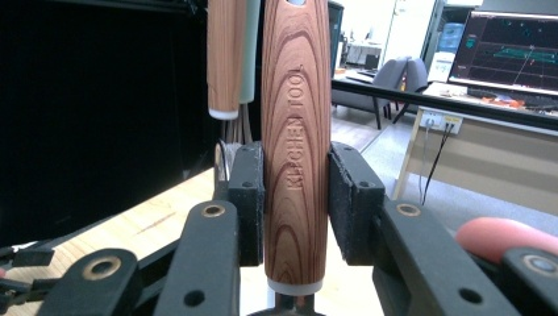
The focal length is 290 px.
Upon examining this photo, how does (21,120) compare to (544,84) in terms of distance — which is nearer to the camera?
(21,120)

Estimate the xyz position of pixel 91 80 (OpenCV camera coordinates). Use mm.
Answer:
(-680, -279, 1034)

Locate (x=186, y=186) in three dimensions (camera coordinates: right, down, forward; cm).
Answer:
(-20.5, 6.4, 63.6)

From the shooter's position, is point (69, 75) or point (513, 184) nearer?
point (69, 75)

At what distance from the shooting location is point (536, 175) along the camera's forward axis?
125.9 cm

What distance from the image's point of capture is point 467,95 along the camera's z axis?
139.3 centimetres

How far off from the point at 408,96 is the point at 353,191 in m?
1.101

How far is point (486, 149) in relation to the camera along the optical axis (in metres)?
1.317

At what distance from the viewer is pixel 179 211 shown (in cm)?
55.2

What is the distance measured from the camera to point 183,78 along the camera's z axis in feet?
4.484

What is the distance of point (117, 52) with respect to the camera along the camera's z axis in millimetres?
1073

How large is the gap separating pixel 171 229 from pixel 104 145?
2.796ft

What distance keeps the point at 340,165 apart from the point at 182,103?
1436mm

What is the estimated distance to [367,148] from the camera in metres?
2.668

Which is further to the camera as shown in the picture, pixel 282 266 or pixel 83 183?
pixel 83 183

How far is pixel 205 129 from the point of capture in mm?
1576

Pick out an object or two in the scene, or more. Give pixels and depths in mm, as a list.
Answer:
- wood-grain handle (296, 150): 96 mm

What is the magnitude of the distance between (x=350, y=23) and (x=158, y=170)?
165.65 inches
